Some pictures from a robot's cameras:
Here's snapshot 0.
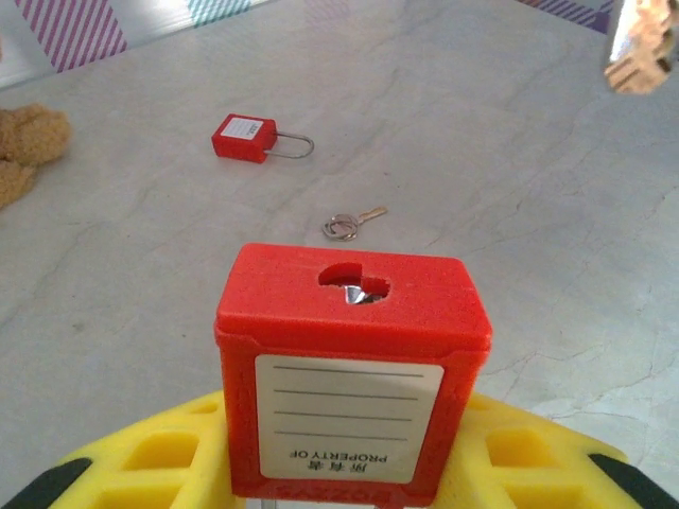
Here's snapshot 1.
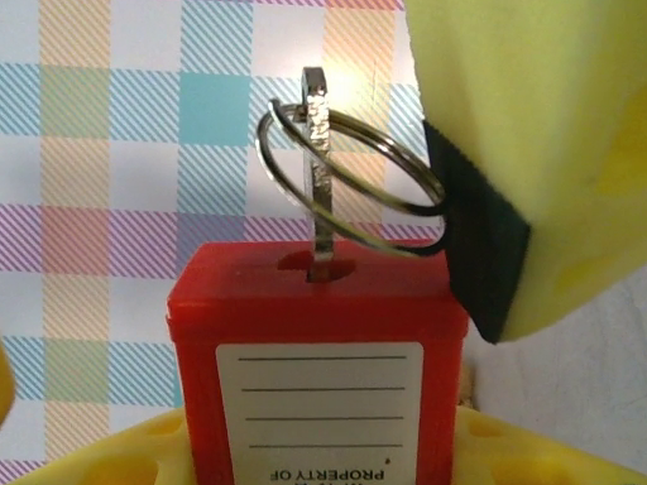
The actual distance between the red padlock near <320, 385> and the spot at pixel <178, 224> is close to 608 millimeters.
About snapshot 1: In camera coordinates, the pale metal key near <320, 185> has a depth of 66 millimeters.
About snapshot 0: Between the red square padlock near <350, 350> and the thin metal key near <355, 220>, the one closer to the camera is the red square padlock.
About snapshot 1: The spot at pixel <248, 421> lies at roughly 64 millimeters from the camera.
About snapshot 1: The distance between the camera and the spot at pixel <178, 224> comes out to 640 millimeters.
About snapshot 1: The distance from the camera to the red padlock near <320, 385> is 62 millimeters.
